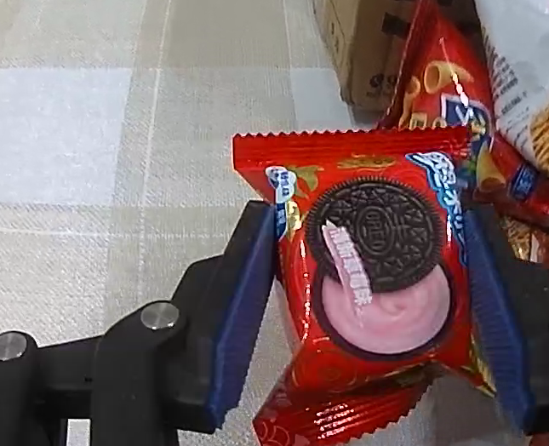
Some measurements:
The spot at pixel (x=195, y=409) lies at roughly 8cm from the camera.
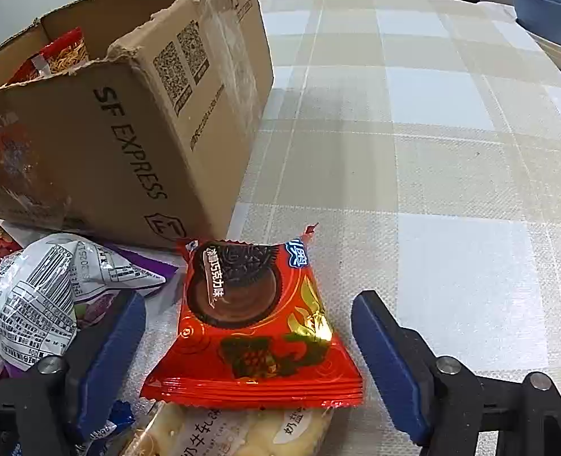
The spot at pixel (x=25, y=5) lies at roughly 186cm from the camera.
